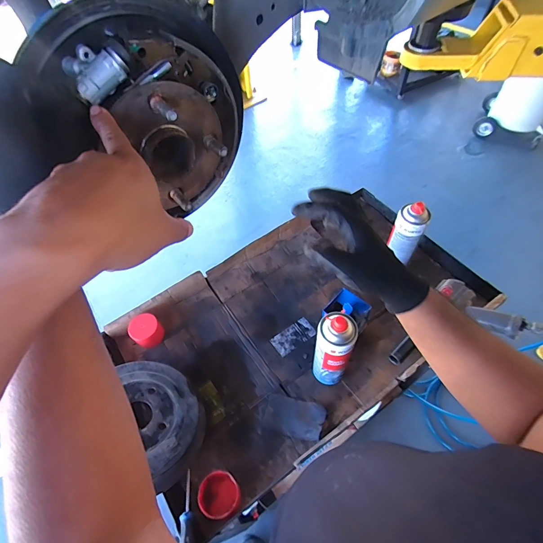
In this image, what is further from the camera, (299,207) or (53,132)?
(299,207)

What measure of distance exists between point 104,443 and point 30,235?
0.489 ft

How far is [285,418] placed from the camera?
647 mm

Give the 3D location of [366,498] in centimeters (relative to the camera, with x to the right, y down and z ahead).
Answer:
(8.9, 21.3, 31.0)

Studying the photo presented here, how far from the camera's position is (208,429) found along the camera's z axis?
25.57 inches

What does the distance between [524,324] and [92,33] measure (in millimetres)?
811

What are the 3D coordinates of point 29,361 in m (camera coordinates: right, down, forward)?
(-0.165, 0.062, 0.225)

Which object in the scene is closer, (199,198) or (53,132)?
(53,132)

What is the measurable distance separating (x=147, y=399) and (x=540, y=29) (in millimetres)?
934

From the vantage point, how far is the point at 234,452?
0.63m

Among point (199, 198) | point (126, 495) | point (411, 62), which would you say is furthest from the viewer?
point (411, 62)

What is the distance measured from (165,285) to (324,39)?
1.60 metres

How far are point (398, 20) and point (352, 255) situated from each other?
333 mm

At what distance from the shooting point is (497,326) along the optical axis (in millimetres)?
666

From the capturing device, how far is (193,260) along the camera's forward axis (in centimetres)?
194.4

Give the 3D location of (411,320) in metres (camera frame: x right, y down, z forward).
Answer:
(0.169, 0.059, 0.398)

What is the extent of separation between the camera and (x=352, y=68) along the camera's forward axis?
0.53 m

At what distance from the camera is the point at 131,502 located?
0.23 m

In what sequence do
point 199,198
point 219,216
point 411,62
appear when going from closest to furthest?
point 199,198 < point 411,62 < point 219,216

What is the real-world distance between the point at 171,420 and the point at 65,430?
0.41m

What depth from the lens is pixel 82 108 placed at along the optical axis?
11.23 inches

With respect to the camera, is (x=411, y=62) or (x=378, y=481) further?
(x=411, y=62)

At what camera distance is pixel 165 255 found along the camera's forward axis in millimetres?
1942
